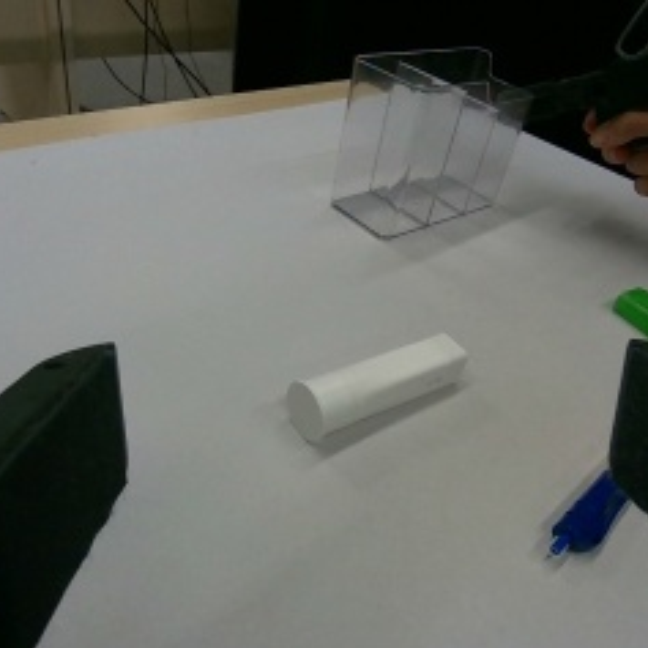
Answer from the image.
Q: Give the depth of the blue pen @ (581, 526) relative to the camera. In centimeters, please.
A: Approximately 22.9 cm
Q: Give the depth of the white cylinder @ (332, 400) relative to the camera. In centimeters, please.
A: Approximately 24.3 cm
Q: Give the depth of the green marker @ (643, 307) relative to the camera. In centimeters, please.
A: Approximately 35.4 cm
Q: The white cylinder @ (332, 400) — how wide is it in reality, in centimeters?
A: Approximately 2.3 cm
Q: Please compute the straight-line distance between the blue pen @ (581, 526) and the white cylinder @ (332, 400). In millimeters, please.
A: Approximately 108 mm
